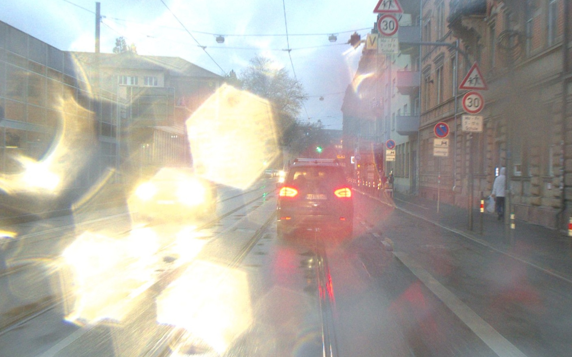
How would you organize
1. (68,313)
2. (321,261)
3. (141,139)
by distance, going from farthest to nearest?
(141,139) > (321,261) > (68,313)

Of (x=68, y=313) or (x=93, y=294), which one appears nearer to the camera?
(x=68, y=313)

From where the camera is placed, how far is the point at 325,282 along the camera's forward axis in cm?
1467

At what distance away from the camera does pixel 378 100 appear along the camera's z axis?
18011 mm

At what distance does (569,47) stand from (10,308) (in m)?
14.8

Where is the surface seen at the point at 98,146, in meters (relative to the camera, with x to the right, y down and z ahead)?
(-11.02, -1.79, 39.44)

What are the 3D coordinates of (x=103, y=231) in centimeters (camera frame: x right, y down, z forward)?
(-433, 120, 1597)

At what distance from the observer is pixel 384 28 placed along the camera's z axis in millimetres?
17717

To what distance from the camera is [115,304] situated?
7.49m

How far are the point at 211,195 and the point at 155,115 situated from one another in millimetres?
27275

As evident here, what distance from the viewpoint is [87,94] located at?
39396 mm

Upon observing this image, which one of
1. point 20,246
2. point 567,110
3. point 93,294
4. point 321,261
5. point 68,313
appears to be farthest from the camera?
point 567,110

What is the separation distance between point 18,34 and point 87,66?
30.1 ft

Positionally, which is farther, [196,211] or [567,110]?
[196,211]

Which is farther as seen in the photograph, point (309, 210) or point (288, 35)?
point (288, 35)

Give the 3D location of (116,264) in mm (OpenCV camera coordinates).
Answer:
(-2683, 1294, 10619)

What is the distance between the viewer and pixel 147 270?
991 cm

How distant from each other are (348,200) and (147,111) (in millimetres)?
34320

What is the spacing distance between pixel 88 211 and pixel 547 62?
16.0 m

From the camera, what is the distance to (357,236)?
48.2 ft

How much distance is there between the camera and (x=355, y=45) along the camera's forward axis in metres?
17.9

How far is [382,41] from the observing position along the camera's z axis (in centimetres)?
1773

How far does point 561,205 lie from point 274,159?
27.6 feet
